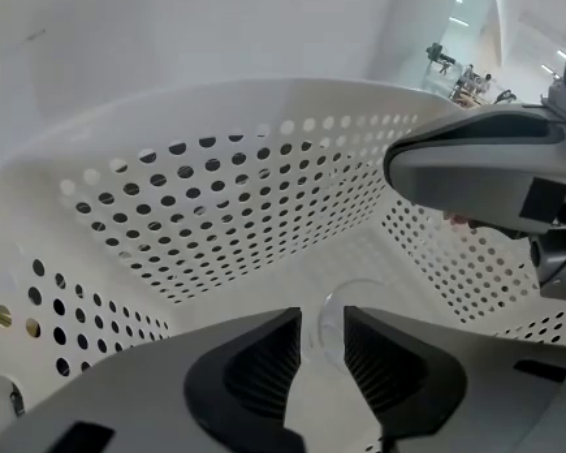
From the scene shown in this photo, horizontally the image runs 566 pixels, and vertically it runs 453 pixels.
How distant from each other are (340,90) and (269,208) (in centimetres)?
10.0

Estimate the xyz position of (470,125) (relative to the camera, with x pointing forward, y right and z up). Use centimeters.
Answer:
(5.2, 7.6, 4.2)

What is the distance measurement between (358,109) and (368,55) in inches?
26.62

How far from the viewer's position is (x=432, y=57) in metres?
0.460

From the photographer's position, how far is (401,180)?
0.225 ft

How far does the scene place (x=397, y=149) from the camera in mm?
68

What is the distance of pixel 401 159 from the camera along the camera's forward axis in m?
0.066

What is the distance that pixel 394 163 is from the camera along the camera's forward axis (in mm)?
68

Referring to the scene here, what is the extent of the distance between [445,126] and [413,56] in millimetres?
1047

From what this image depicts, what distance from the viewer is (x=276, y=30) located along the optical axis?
328mm

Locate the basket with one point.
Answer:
(233, 202)

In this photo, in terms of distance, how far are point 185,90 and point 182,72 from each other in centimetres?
37.0

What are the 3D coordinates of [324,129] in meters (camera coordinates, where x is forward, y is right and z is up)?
(0.123, 0.027, 0.067)

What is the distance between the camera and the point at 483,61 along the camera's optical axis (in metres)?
1.267

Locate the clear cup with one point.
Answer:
(331,324)

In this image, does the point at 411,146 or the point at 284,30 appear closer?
the point at 411,146

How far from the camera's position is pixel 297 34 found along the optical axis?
35.5 centimetres

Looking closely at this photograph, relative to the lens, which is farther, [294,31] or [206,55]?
[294,31]
